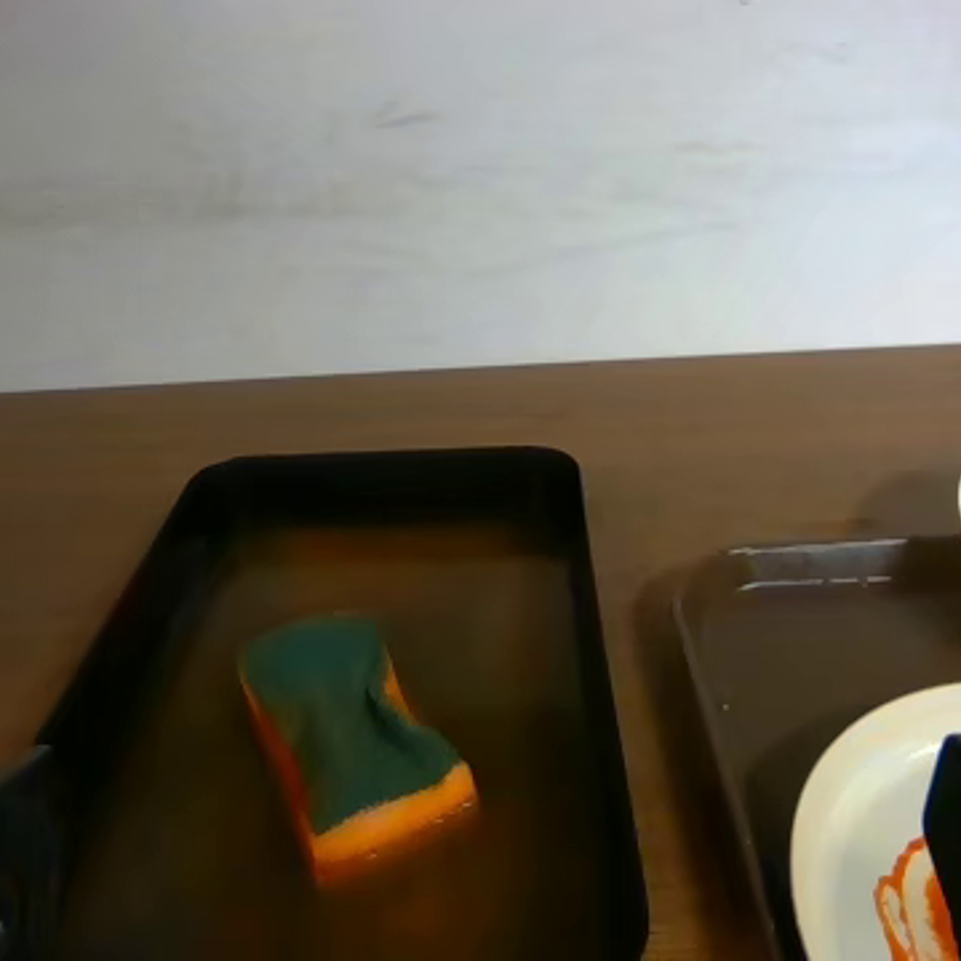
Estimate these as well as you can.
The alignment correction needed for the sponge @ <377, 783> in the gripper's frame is 0.041 m to the left and 0.137 m down.
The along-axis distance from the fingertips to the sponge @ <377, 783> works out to 0.137 m.
